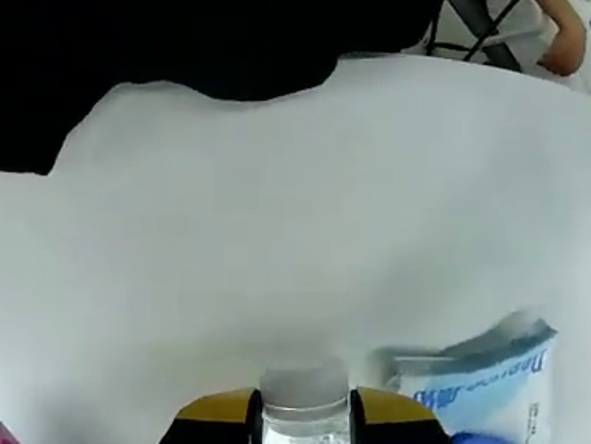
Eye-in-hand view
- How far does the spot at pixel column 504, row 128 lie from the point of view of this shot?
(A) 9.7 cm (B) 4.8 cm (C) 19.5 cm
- C
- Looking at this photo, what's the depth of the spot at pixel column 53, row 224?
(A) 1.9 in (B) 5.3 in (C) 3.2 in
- B
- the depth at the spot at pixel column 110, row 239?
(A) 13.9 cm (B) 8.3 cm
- A
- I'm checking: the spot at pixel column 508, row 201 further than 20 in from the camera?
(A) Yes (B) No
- B
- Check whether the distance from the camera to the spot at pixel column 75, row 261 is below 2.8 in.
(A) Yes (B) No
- B
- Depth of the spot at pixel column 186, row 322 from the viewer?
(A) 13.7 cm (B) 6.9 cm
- A
